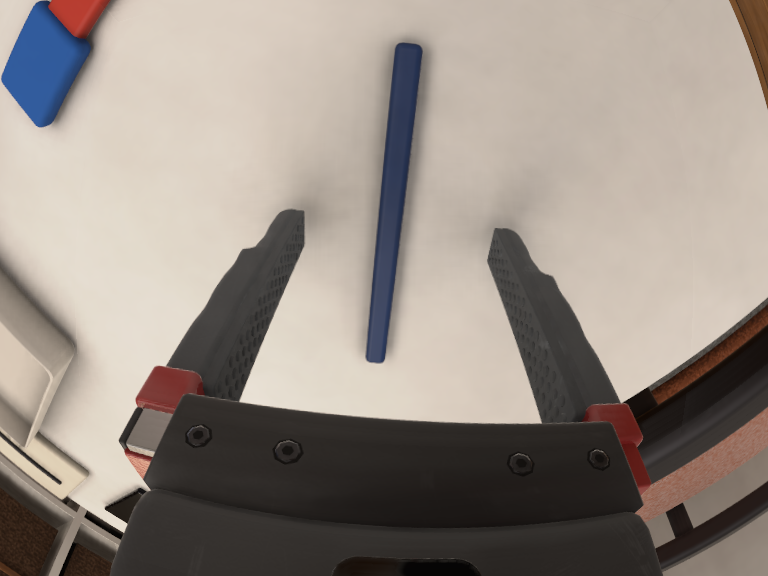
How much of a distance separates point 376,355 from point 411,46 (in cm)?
15.1

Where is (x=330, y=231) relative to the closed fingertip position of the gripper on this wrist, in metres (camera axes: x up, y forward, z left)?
(0.004, 0.014, 0.031)

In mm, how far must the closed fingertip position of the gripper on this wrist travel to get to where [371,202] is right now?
20

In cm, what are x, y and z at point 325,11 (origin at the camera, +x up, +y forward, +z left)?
(11.0, 12.9, 2.3)

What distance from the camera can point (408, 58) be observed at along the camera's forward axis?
5.21 inches

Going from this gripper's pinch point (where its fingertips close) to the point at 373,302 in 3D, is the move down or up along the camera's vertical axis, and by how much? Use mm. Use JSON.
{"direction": "down", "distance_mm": 30}

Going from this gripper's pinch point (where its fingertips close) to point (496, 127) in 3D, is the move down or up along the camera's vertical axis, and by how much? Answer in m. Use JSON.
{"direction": "up", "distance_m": 0.045}

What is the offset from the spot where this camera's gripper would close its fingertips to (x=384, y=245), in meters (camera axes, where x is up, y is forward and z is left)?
(-0.004, 0.008, 0.006)

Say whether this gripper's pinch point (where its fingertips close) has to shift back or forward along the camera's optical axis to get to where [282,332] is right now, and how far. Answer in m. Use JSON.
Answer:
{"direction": "forward", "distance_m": 0.046}

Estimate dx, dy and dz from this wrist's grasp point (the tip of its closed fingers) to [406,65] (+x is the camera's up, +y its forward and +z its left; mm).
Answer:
(62, -33, -2)

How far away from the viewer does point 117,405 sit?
0.863ft

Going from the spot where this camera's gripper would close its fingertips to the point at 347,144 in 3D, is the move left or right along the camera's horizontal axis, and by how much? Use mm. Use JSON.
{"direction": "left", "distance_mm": 22}

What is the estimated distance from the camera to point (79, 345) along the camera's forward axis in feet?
0.755

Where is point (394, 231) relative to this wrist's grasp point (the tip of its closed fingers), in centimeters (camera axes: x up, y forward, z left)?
(0.2, 0.4, 0.2)

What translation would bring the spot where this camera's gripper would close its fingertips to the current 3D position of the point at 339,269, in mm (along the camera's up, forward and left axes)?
(-13, 24, 28)

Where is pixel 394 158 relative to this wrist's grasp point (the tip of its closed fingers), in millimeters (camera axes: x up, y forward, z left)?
(30, -13, 2)

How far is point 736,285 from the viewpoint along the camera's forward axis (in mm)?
187

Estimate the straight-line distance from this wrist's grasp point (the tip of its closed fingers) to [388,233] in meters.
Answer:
0.007
